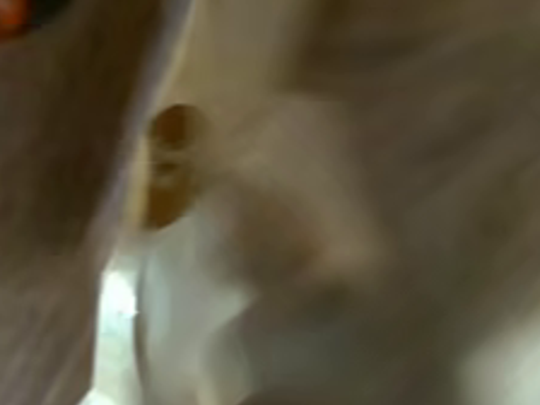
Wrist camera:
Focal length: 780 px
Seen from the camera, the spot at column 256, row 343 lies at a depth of 17.3 centimeters.
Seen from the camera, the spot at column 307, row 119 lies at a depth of 18.6 centimeters.
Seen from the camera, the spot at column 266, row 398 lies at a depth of 17.2 centimeters.
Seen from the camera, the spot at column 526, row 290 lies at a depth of 20.8 centimeters.
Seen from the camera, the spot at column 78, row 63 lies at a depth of 16.2 centimeters.
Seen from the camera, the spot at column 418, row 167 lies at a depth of 19.7 centimeters.
